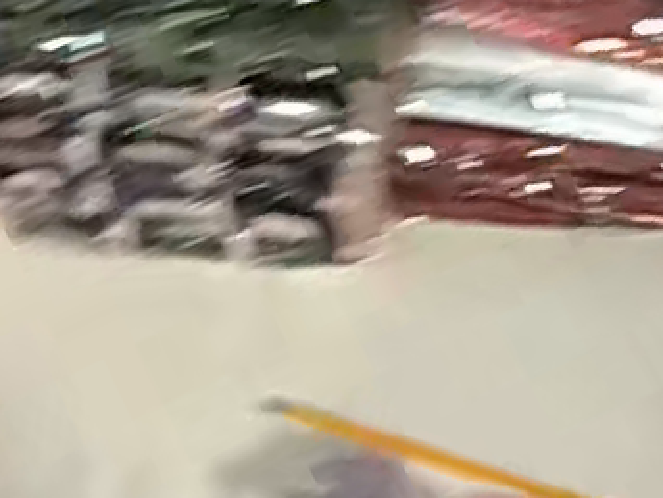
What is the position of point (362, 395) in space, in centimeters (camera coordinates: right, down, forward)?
(1.6, 7.2, 63.8)

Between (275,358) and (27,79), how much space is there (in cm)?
18.6

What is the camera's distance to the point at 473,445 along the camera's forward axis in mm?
625

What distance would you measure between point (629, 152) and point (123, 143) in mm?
268

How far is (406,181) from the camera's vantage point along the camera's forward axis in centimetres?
68.0

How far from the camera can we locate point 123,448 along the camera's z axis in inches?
24.71

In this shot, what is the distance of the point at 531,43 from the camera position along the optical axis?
2.028 ft

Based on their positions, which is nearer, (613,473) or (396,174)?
(613,473)

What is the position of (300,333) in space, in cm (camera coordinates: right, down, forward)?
(-1.5, 4.2, 64.6)

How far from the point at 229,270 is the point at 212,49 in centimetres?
13.2

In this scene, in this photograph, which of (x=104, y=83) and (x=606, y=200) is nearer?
(x=104, y=83)

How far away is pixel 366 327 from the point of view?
639 millimetres

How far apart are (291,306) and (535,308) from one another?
12.7 centimetres

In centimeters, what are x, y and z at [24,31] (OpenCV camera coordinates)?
(-14.5, -10.3, 59.1)

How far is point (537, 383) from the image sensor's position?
613 mm

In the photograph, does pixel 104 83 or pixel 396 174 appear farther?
pixel 396 174

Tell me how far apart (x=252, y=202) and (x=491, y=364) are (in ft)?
0.48

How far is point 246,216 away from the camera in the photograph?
2.150ft

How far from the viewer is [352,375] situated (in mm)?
639

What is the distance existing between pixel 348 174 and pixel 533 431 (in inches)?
6.19

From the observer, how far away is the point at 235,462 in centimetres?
61.9
